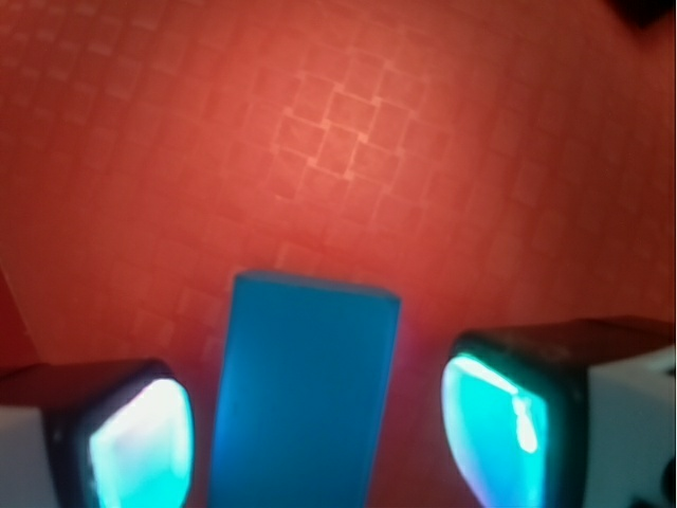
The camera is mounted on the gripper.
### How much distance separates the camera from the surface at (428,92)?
8.4 cm or so.

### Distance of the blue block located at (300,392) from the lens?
About 6.8 cm.

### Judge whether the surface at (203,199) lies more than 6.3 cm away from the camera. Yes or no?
yes

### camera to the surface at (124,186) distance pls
It's 8.5 cm away.

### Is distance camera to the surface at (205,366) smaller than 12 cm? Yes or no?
yes

